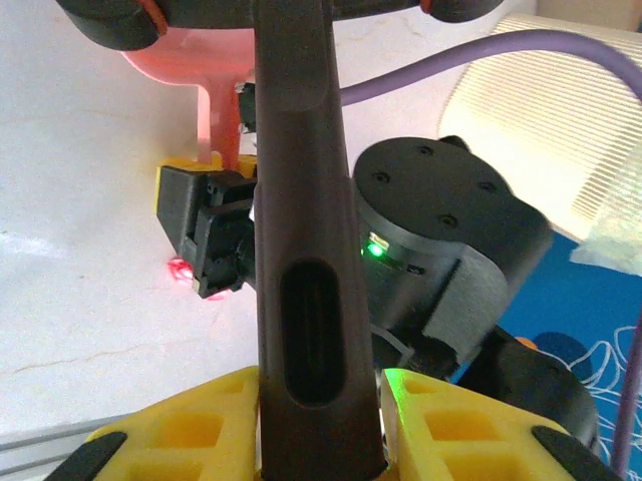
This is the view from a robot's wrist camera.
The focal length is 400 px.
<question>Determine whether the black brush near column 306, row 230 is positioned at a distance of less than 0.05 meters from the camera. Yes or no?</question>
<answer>No.</answer>
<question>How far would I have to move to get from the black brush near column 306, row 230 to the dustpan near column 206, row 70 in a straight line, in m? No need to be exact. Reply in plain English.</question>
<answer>That's roughly 0.17 meters.</answer>
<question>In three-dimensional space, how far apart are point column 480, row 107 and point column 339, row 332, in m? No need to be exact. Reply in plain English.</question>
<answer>Around 0.50 meters, point to point.</answer>
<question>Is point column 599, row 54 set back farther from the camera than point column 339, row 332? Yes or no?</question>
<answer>Yes.</answer>
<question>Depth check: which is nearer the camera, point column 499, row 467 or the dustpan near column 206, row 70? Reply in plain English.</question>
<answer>Point column 499, row 467 is nearer the lens.</answer>
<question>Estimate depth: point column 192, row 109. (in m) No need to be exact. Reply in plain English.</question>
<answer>Estimated at 0.26 meters.</answer>
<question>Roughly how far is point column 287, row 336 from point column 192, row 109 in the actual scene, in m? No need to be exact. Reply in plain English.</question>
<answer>Best guess: 0.22 meters.</answer>
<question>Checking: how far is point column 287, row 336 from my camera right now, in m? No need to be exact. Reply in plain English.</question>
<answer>Roughly 0.08 meters.</answer>
